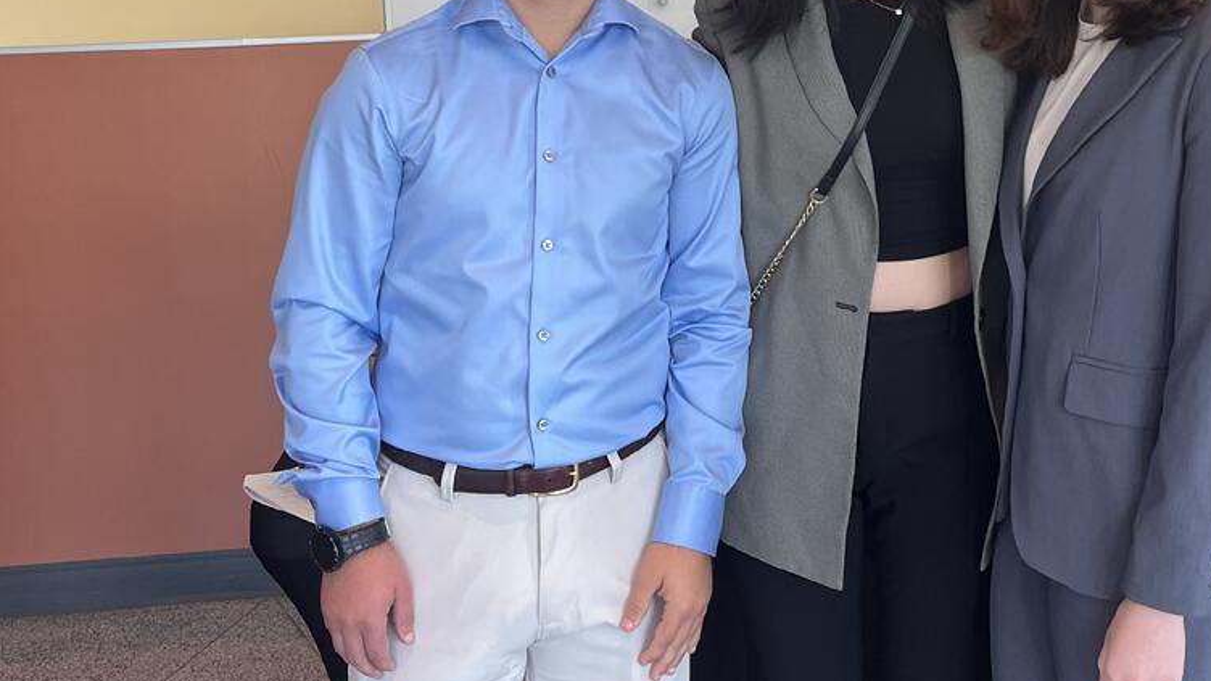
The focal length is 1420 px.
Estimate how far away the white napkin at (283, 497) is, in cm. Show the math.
Opposite edges: (243, 482), (313, 509)
True span ≈ 9.3 cm
Span in pixels = √((313 - 243)² + (509 - 482)²) = 75 px
Distance from the camera = focal length × true span / span in pixels = 1420 × 9.3 / 75 = 176.1 cm
